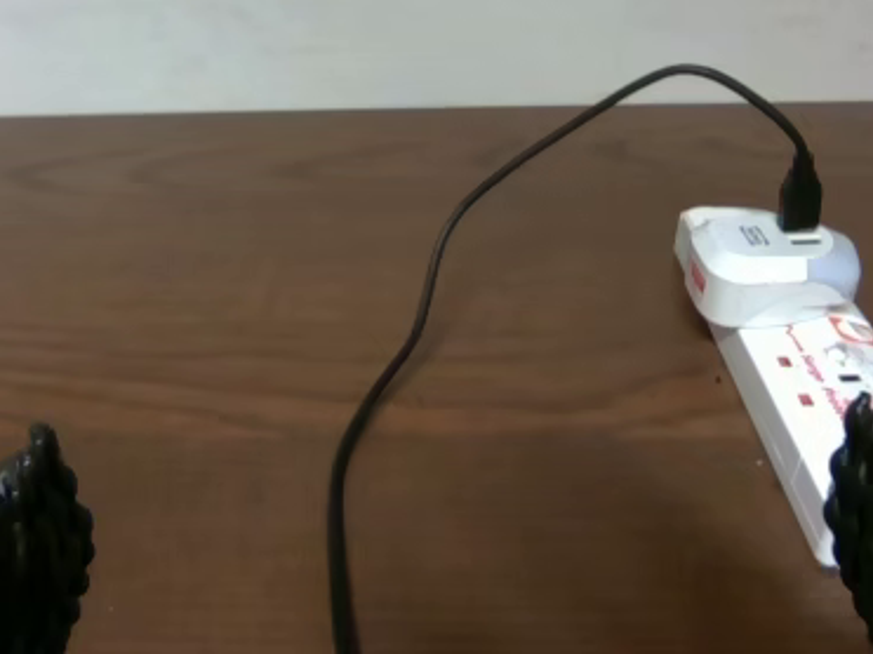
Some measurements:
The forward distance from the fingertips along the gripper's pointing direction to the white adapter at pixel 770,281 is 21.4 cm.
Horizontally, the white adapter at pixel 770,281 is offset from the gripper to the right.
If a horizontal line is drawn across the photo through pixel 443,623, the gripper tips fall above it.
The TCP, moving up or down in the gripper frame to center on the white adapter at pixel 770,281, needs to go 8.4 cm down.
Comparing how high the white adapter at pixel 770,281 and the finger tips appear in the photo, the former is higher.
